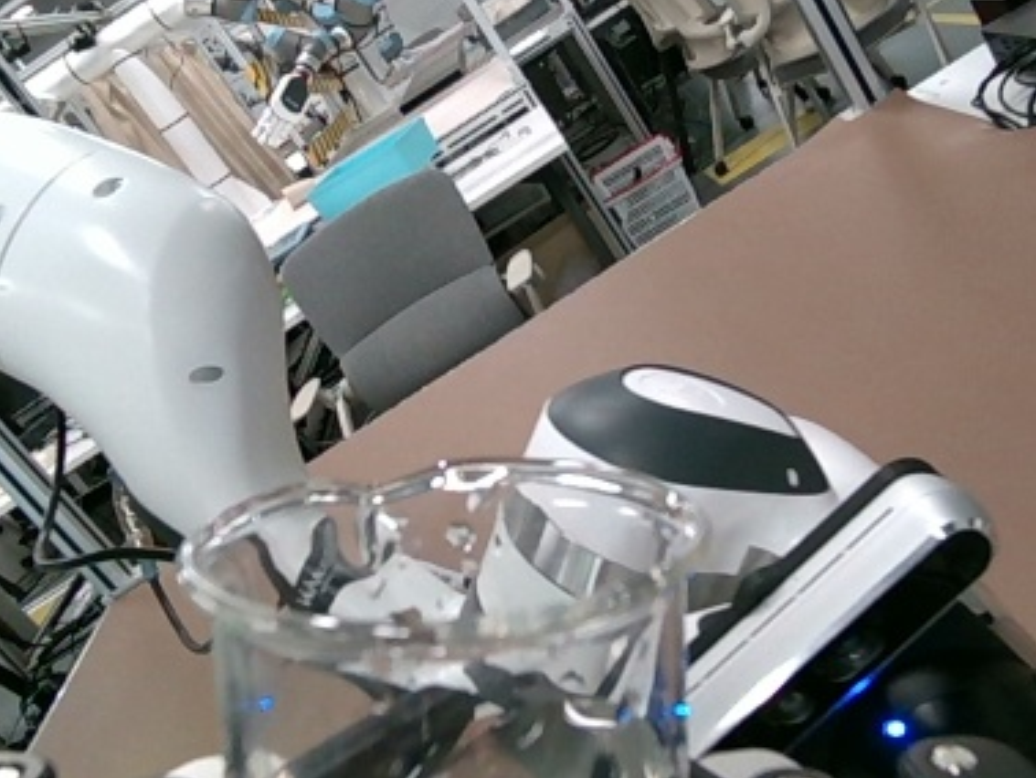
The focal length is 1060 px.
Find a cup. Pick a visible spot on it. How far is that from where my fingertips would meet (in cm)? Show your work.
Where the fingertips would meet: at (501, 688), depth ≈ 16.4 cm
Cup: at (450, 653), depth ≈ 8.7 cm
Ahead = object depth - fingertip depth = 8.7 - 16.4 = -7.7 cm
Right of the fingertips ≈ 0.1 cm
Down from the fingertips ≈ -3.1 cm
Total distance = √(ahead² + right² + down²) = √((-7.7)² + 0.1² + (-3.1)²) = 8.3 cm
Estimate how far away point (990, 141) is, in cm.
102.7
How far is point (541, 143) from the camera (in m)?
2.503
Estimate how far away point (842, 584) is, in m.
0.217
